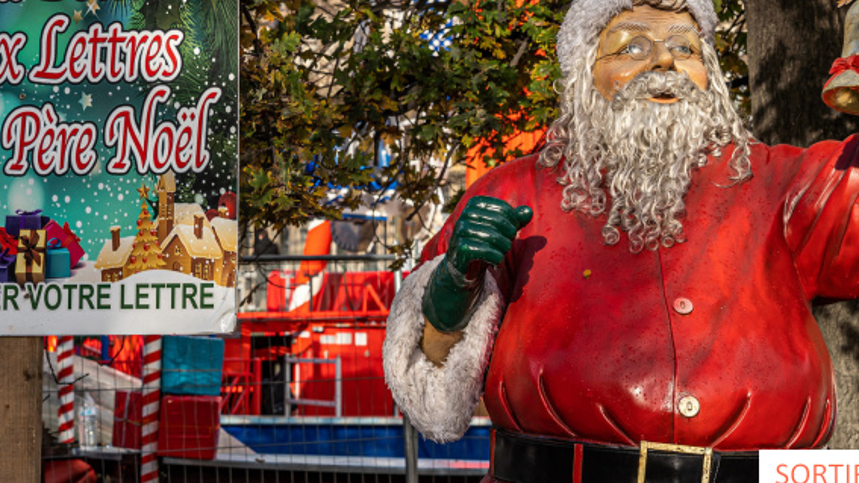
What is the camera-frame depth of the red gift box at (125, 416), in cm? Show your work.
Edges: (127, 390), (126, 448)
True span across the line of sight ≈ 29.9 cm
Span in the image = √((127 − 126)² + (448 − 390)²) = 58 px
Focal length ≈ 1400 px
Distance from the camera = focal length × true span ÷ span in the image = 1400 × 29.9 ÷ 58 = 721.7 cm
